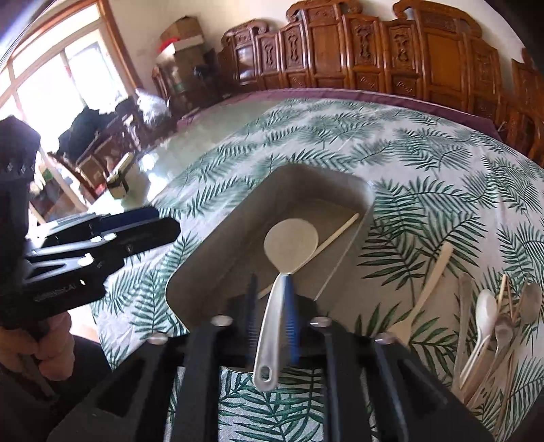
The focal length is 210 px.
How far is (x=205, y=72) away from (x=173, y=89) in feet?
1.094

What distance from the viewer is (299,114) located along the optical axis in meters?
0.490

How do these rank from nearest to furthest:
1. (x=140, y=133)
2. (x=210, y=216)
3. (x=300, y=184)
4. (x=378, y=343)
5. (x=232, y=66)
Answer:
(x=378, y=343) → (x=300, y=184) → (x=210, y=216) → (x=140, y=133) → (x=232, y=66)

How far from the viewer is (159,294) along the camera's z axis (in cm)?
23.1

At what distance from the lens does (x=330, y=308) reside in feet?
0.558

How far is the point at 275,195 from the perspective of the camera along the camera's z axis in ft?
0.819

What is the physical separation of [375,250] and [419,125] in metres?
0.372

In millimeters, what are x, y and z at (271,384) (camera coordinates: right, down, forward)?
(0, 89, 97)

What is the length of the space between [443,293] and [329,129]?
37.3 centimetres

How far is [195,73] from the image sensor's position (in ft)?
4.224

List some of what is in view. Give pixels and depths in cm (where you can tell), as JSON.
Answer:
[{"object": "wooden chopstick", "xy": [340, 230], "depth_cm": 22.3}, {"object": "white rice paddle", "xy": [291, 243]}, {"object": "wooden spatula", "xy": [463, 306]}, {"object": "metal tray", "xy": [211, 252], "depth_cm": 20.2}]

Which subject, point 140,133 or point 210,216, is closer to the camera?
point 210,216

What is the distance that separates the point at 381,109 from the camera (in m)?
0.421

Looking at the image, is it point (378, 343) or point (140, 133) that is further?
point (140, 133)

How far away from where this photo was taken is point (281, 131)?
0.442 metres

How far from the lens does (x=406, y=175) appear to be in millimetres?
254

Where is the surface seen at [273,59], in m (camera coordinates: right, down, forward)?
(0.017, -1.204, 1.122)

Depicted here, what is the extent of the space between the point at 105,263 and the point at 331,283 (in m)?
0.140
